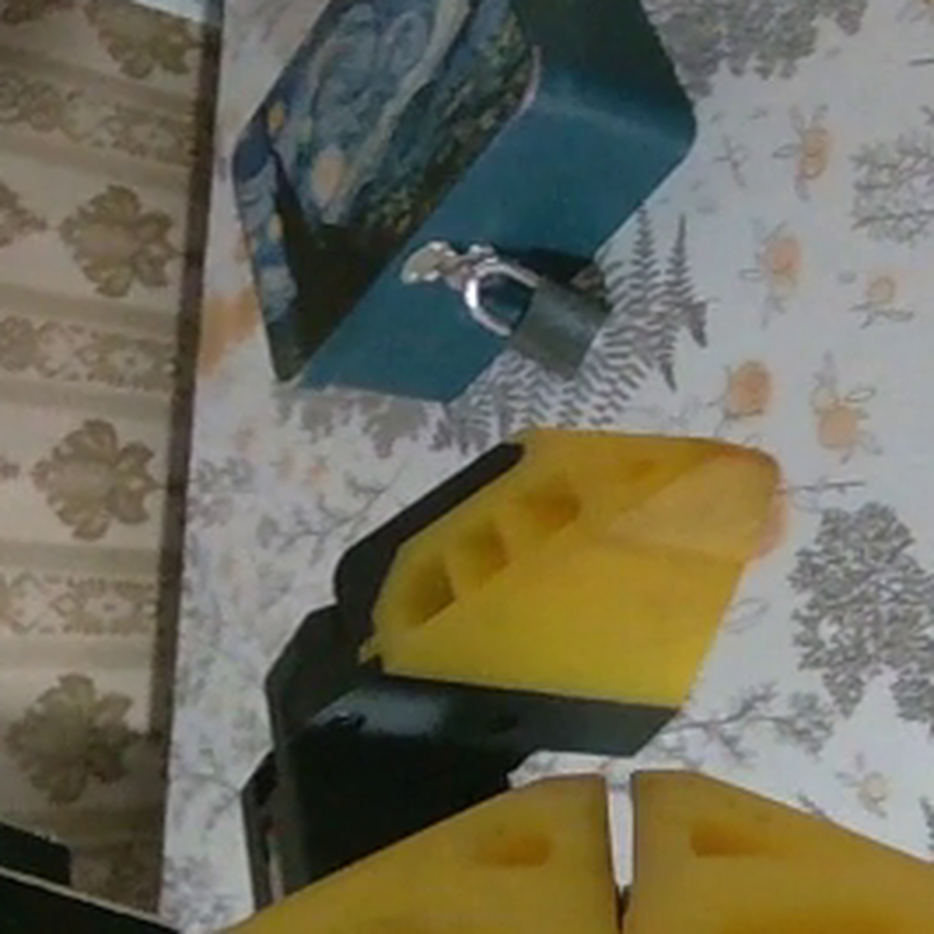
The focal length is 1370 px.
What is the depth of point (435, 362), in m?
0.528
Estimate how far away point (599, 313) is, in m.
0.485
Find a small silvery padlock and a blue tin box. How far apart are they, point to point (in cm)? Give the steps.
Small silvery padlock: pixel (547, 323), depth: about 48.4 cm
Blue tin box: pixel (477, 96), depth: about 44.6 cm
Difference across the image: about 7.7 cm
Depth difference = 48.4 - 44.6 = 3.8 cm
Total distance = sqrt(difference across the image^2 + depth difference^2) = sqrt(7.7^2 + 3.8^2) = 8.6 cm
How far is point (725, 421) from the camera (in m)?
0.443
